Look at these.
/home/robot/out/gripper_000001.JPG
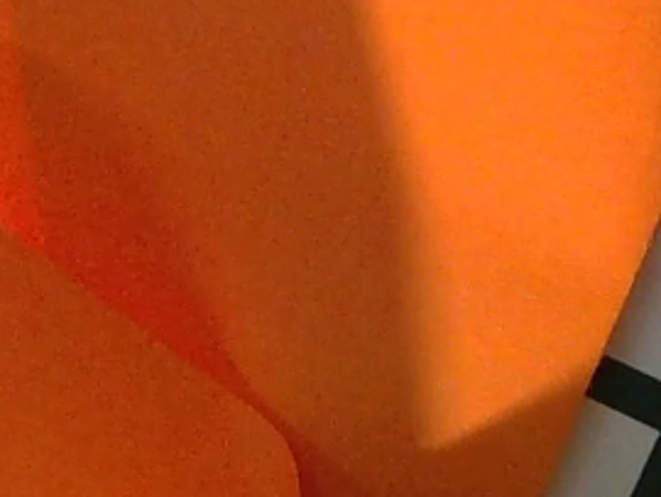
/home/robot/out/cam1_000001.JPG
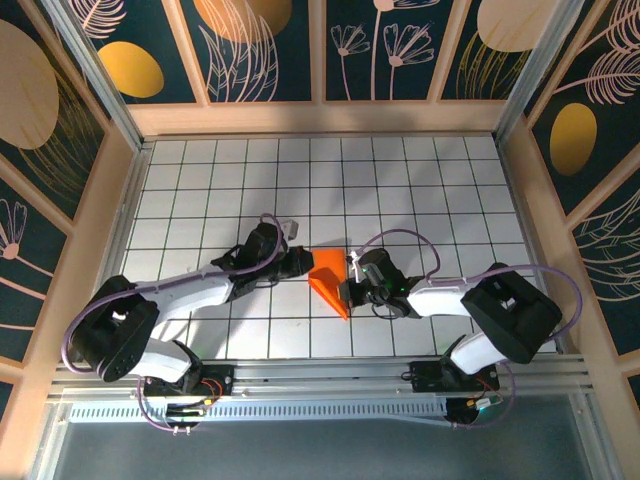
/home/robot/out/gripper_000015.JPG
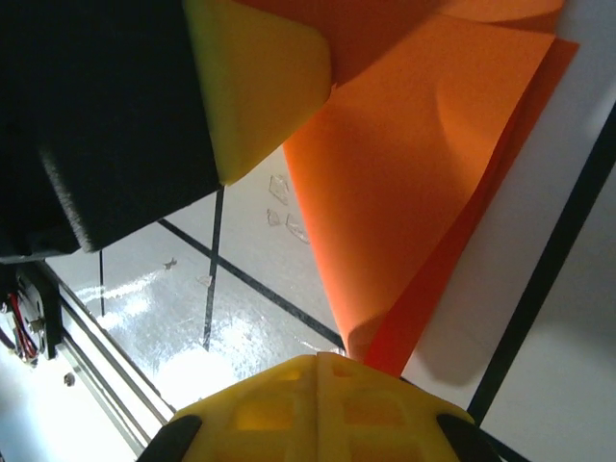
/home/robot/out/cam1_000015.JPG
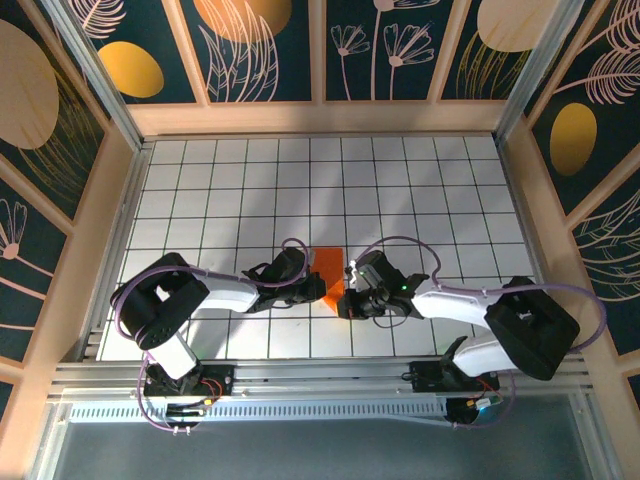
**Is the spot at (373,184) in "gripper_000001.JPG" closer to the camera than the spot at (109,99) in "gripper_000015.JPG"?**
No

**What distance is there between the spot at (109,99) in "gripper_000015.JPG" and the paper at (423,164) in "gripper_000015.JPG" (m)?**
About 0.064 metres

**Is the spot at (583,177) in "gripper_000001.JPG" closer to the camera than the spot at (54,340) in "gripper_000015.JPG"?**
Yes

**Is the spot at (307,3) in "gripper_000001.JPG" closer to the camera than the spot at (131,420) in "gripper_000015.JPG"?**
Yes

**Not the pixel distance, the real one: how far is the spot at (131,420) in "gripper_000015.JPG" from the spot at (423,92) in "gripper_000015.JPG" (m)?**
About 0.258 metres

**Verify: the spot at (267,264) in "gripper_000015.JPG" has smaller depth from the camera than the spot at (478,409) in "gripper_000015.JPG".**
No

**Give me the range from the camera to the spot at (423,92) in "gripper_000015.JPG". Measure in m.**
About 0.082 metres

